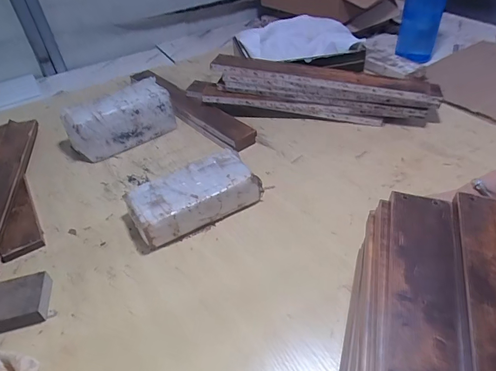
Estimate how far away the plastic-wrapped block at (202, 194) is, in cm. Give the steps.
Edge pixels: (134, 226), (252, 172)
Physical span ≈ 22.2 cm
Span in the image = √((252 − 134)² + (226 − 172)²) = 130 px
Focal length ≈ 370 px
Distance from the camera = focal length × physical span / span in the image = 370 × 22.2 / 130 = 63.2 cm
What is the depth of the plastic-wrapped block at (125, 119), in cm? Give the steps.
Edge pixels: (69, 141), (171, 102)
Physical span ≈ 24.2 cm
Span in the image = √((171 − 69)² + (141 − 102)²) = 109 px
Distance from the camera = focal length × physical span / span in the image = 370 × 24.2 / 109 = 82.1 cm
